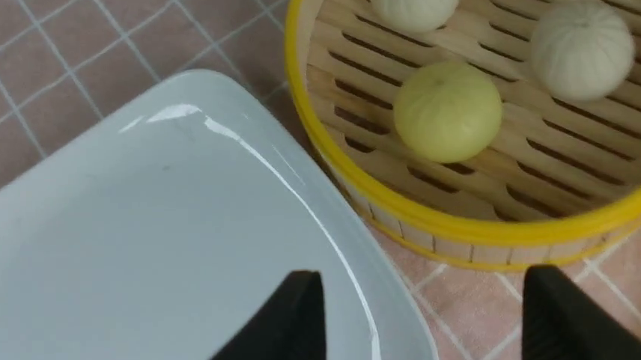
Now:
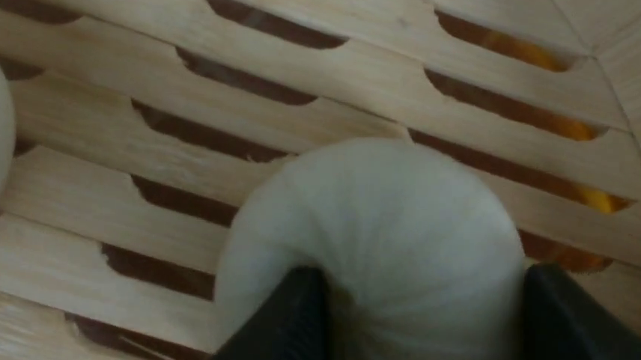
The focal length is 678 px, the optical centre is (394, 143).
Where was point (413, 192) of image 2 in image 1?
[587, 7]
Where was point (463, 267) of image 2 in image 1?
[601, 25]
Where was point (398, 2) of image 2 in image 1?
out of view
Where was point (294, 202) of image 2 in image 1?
[547, 11]
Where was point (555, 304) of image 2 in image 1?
on the gripper
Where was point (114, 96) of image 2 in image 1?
out of view
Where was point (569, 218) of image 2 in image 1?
out of view
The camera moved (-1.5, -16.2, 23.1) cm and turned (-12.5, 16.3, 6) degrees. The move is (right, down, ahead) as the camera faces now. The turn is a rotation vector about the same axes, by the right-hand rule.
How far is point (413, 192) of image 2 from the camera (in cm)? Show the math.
Match in image 1: (587, 7)
Lens distortion: small
With the camera's turn undone = (587, 7) rotated by (12.5, -16.3, -6) degrees = (372, -159)
Disparity in y = -159 - 192 = -351 px
Pixels from centre = -159 - 143 = -302 px
Depth = (focal length * move down - pixels from centre * move ahead) / disparity = (678 * (-16.2) - (-302) * 23.1) / (-351) = (-10983.6 - (-6976.2)) / (-351) = -4007.4 / (-351) = 11.4 cm
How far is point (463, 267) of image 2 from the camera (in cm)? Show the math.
Match in image 1: (601, 25)
Lens distortion: small
With the camera's turn undone = (601, 25) rotated by (12.5, -16.3, -6) degrees = (387, -140)
Disparity in y = -140 - 267 = -407 px
Pixels from centre = -140 - 143 = -283 px
Depth = (focal length * move down - pixels from centre * move ahead) / disparity = (678 * (-16.2) - (-283) * 23.1) / (-407) = (-10983.6 - (-6537.3)) / (-407) = -4446.3 / (-407) = 10.9 cm
